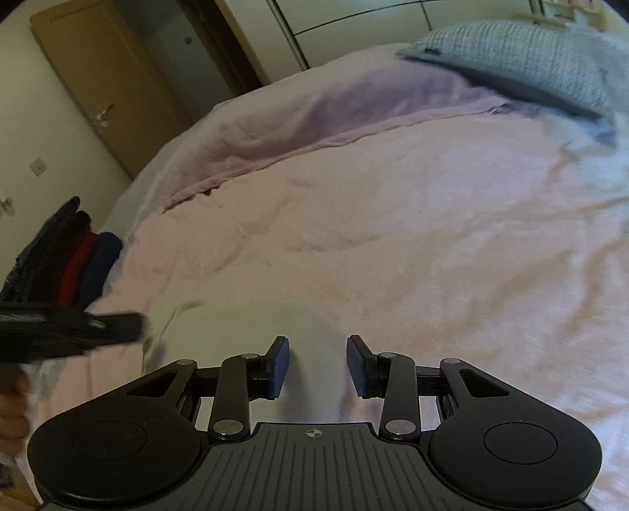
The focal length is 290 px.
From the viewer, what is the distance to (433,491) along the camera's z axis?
0.124ft

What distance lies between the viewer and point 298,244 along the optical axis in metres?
0.330

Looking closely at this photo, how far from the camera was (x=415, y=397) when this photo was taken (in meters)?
0.069

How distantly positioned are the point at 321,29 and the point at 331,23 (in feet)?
0.247

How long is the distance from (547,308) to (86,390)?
521mm

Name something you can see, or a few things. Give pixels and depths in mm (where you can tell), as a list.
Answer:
- cream cloth (236,334)
- pink bed (393,220): 295 mm

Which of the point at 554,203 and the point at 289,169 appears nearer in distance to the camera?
the point at 554,203

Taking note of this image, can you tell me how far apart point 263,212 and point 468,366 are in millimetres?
363

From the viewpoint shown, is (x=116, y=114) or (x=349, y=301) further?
(x=116, y=114)

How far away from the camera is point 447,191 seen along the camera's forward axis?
0.955ft

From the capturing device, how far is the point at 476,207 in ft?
0.855

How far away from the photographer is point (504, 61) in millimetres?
303

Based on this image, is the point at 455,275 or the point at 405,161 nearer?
the point at 455,275

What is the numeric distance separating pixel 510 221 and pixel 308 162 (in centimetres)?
31.2

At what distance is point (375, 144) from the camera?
40.5cm

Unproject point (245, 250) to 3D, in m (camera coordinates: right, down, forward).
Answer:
(-0.084, -0.027, 0.362)

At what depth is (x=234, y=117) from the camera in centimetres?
52.2

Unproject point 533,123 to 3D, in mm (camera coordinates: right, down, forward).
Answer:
(331, -223, 305)
